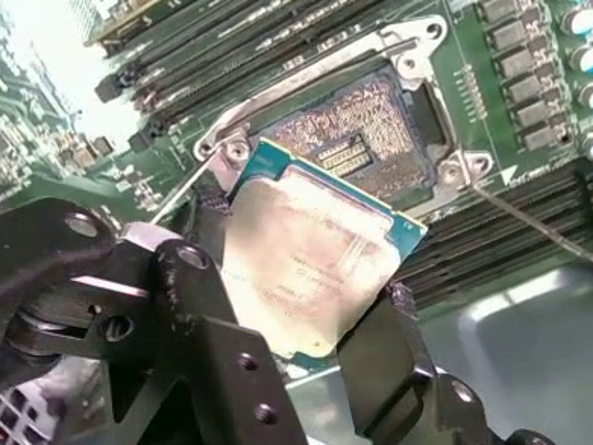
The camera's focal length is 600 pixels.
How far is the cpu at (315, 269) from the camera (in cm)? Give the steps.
Actual size ~ 4.1 cm
Edges: (228, 219), (372, 302)
Size in pixels = sqrt((372 - 228)**2 + (302 - 219)**2) = 166 px
Depth = focal length * actual size / size in pixels = 600 * 4.1 / 166 = 14.8 cm
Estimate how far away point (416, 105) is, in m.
0.225
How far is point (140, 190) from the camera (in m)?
0.249
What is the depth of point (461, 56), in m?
0.216
